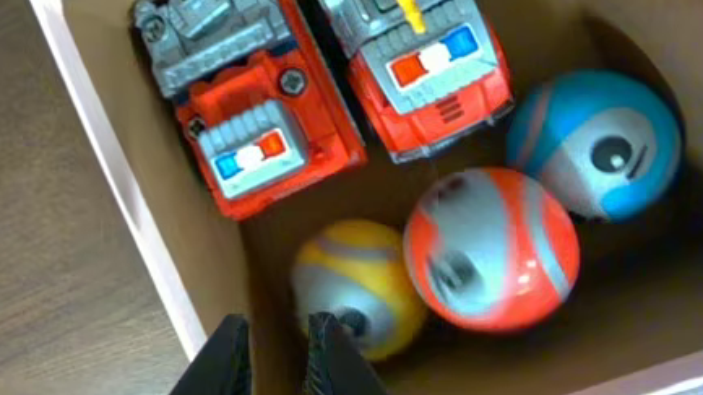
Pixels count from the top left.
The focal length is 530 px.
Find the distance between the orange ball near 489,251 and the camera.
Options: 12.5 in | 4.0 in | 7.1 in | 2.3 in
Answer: 7.1 in
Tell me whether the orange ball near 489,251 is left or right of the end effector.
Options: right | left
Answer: right
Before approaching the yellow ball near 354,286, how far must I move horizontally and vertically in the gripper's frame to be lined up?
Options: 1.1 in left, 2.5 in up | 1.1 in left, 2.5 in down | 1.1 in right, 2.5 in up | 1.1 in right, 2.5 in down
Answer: 1.1 in right, 2.5 in down
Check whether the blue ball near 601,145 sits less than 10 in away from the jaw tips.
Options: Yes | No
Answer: Yes
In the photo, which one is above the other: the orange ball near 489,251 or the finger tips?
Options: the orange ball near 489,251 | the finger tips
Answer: the orange ball near 489,251
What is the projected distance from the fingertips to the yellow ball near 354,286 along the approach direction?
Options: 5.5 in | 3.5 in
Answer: 3.5 in
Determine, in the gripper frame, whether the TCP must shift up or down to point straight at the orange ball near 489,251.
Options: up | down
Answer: down
